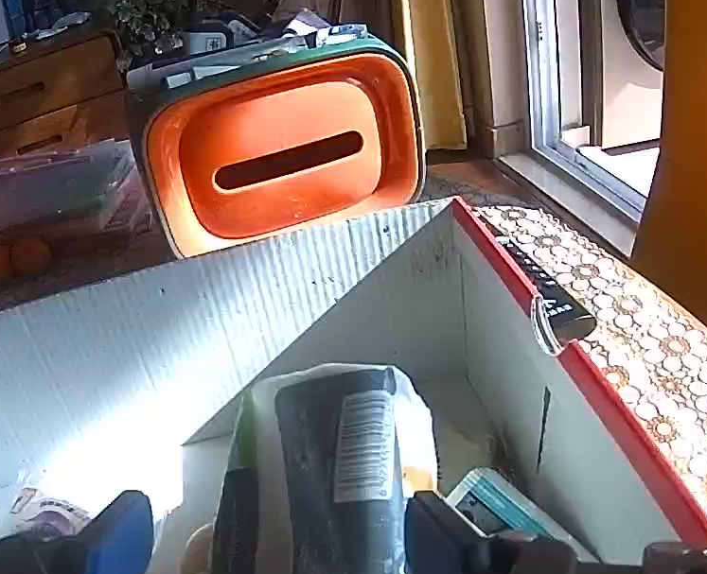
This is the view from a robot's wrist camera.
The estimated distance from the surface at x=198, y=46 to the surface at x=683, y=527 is 17.4 inches.
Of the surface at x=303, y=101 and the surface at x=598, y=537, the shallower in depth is the surface at x=598, y=537.
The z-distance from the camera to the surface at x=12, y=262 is 21.6 inches.
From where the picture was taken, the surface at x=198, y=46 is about 19.0 inches away.
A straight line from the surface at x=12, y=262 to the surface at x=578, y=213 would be 47.5 inches long.
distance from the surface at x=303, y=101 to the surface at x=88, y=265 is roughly 9.4 inches
